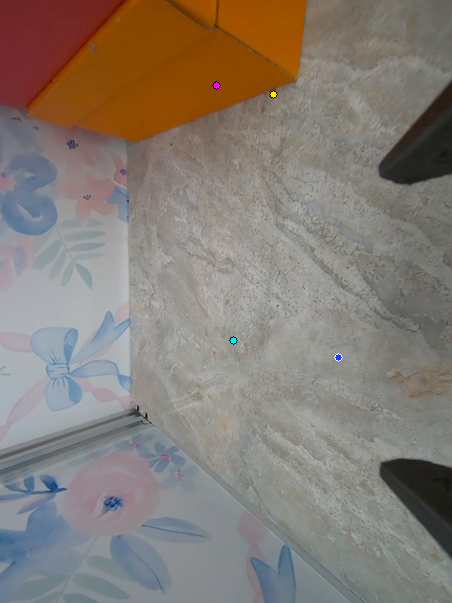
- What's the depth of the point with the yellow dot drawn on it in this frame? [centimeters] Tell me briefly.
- Somewhere near 24.3 cm.
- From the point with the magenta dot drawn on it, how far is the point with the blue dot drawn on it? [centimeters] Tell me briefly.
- roughly 23.0 cm
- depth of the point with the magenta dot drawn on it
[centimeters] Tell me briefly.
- 24.2 cm from the camera.
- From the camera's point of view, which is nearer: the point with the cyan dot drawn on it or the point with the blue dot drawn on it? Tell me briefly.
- Going with the point with the blue dot drawn on it.
